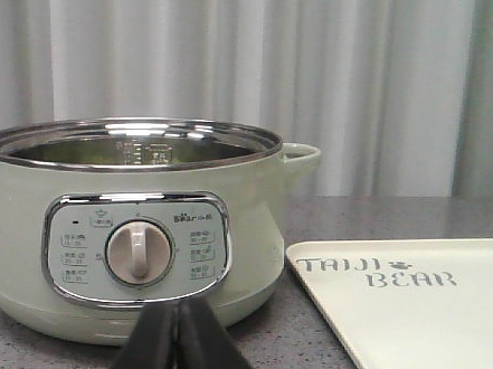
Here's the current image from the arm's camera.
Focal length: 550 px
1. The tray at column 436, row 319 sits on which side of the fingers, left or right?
right
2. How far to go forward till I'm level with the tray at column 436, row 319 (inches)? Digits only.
10.1
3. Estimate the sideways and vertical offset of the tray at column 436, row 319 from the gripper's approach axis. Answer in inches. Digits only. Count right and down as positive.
(8.1, 6.7)
